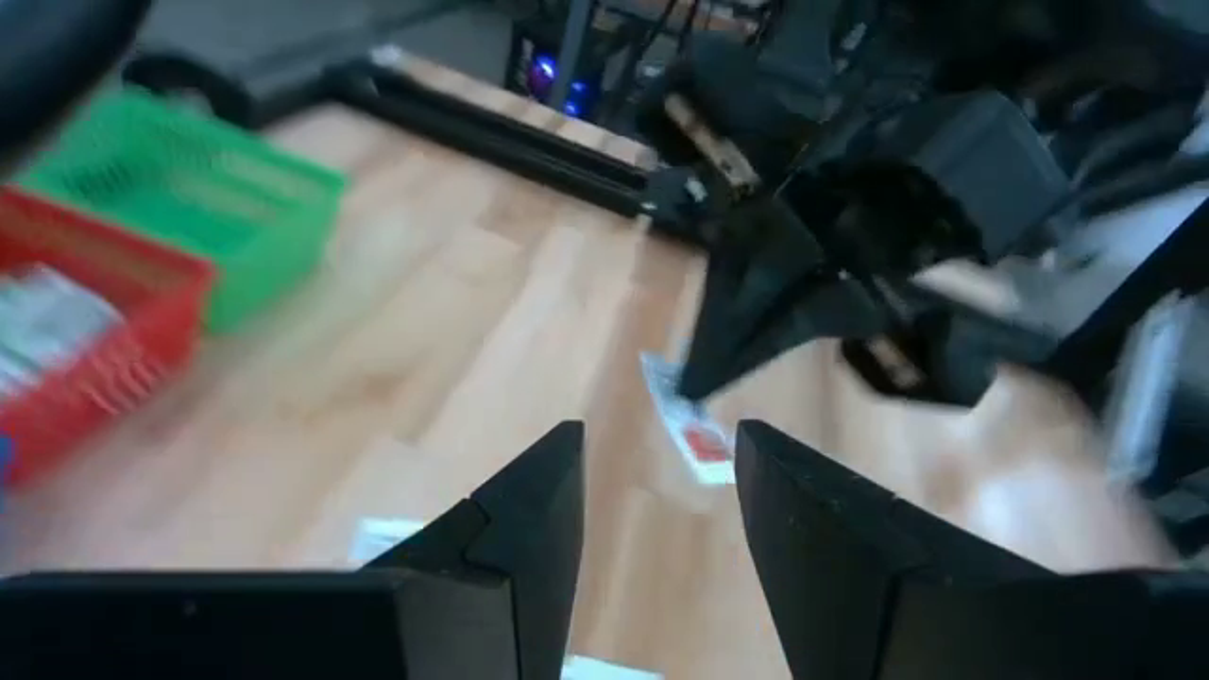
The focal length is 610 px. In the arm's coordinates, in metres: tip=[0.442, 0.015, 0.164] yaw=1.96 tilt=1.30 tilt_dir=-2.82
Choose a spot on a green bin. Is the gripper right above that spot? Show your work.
Green bin: pixel (148, 167)
Where the gripper would land: below the picture
Error right in the picture ≈ -0.279 m
Error up in the picture ≈ 0.296 m
Picture right, in the arm's axes = (cos(yaw), sin(yaw)) = (cos(1.96), sin(1.96)) = (-0.379, 0.925)
Picture up, in the arm's axes = (-sin(yaw), cos(yaw)) = (-0.925, -0.379)
Move = error right * picture right + error up * picture up = -0.279 * (-0.379, 0.925) + 0.296 * (-0.925, -0.379) = (-0.168, -0.370) m
Goal = tip + move = (0.442, 0.015) + (-0.168, -0.370) = (0.274, -0.355) m
Length of the move = sqrt((-0.168)^2 + (-0.370)^2) = 0.406 m
Lined up (within 0.02 m)? 0.406 >= 0.02, so no
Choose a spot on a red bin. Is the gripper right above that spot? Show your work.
Red bin: pixel (153, 280)
Where the gripper would land: below the picture
Error right in the picture ≈ -0.202 m
Error up in the picture ≈ 0.171 m
Picture right, in the arm's axes = (cos(yaw), sin(yaw)) = (cos(1.96), sin(1.96)) = (-0.379, 0.925)
Picture up, in the arm's axes = (-sin(yaw), cos(yaw)) = (-0.925, -0.379)
Move = error right * picture right + error up * picture up = -0.202 * (-0.379, 0.925) + 0.171 * (-0.925, -0.379) = (-0.082, -0.252) m
Goal = tip + move = (0.442, 0.015) + (-0.082, -0.252) = (0.360, -0.237) m
Length of the move = sqrt((-0.082)^2 + (-0.252)^2) = 0.265 m
Lined up (within 0.02 m)? 0.265 >= 0.02, so no
